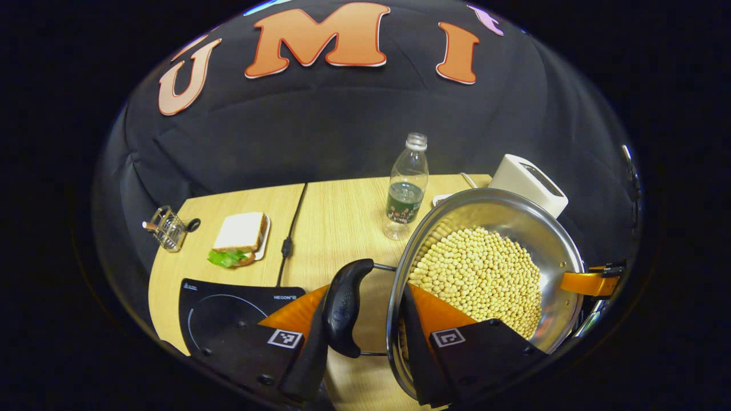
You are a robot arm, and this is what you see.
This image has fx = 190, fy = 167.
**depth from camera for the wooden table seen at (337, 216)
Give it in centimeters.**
37.6 cm

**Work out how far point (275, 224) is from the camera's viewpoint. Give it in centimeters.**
35.1 cm

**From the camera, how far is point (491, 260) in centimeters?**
18.2 cm

